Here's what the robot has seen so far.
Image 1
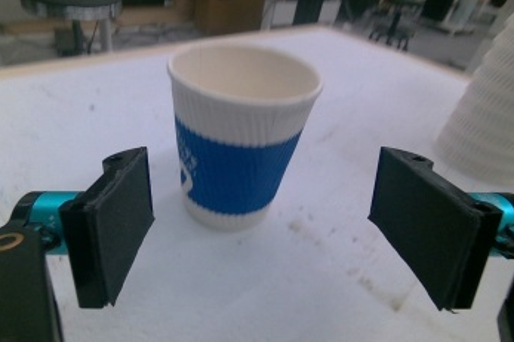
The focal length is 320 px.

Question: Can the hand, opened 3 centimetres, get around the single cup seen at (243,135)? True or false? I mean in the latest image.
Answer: False

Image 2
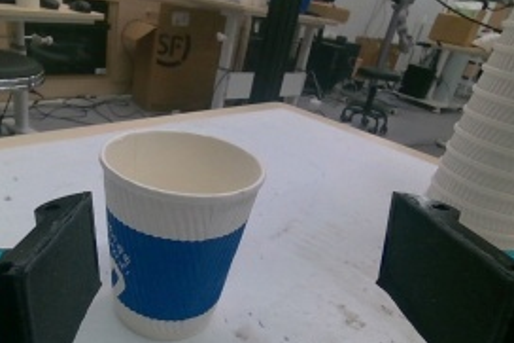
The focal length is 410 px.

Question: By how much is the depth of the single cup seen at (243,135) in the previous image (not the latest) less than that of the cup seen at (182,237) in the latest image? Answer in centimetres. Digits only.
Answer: 3.1

